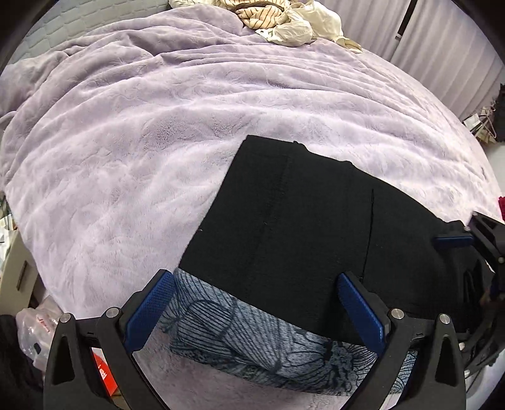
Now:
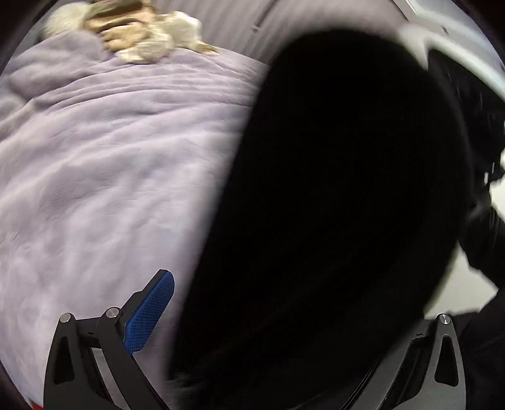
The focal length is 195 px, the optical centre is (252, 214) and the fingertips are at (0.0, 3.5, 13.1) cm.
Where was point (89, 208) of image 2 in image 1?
[192, 150]
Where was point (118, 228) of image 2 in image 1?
[212, 177]
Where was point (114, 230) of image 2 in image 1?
[208, 178]
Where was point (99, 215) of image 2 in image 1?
[199, 159]
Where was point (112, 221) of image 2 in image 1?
[210, 170]
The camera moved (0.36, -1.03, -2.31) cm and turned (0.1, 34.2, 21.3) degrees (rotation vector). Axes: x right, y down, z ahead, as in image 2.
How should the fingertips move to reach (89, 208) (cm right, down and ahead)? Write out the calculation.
In image 1: (192, 150)
Lens distortion: too large to triangulate
Estimated depth ≈ 11.1 cm
Right of the camera ≈ -12.6 cm
Down from the camera ≈ -0.4 cm
From the fingertips = (right, down, depth) - fingertips = (-12.6, -0.4, 11.1) - (0.0, 3.5, 13.1) = (-12.6, -3.9, -2.0) cm
If I closed now, would that point be between the fingertips? no
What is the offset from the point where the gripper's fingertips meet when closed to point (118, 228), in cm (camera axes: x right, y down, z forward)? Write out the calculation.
In image 1: (212, 177)
Lens distortion: too large to triangulate
Estimated depth ≈ 11.6 cm
Right of the camera ≈ -9.7 cm
Down from the camera ≈ 1.0 cm
From the fingertips = (right, down, depth) - fingertips = (-9.7, 1.0, 11.6) - (0.0, 3.5, 13.1) = (-9.7, -2.5, -1.5) cm
If I closed now, would that point be between the fingertips? no
